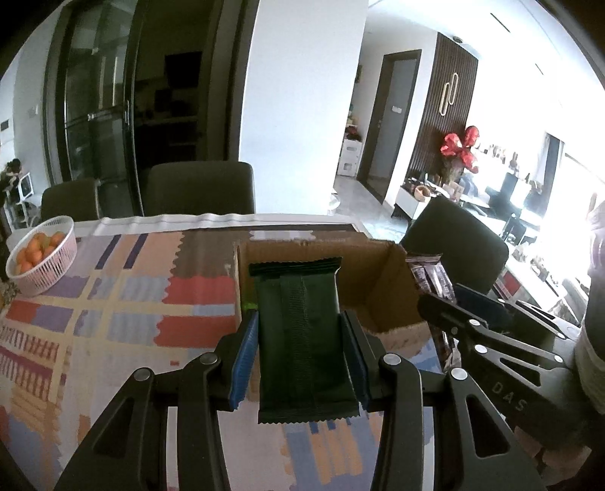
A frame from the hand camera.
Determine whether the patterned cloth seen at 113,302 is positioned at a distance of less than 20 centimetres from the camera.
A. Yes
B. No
B
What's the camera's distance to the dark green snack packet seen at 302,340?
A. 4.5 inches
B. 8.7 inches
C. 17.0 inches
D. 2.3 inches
A
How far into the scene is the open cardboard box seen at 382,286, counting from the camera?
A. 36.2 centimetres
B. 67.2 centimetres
A
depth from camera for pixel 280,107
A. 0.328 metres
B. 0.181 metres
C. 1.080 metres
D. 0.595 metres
C
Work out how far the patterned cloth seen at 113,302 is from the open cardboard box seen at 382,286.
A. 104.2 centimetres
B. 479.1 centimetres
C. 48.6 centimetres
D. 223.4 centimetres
C
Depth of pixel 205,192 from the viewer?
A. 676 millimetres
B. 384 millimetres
A
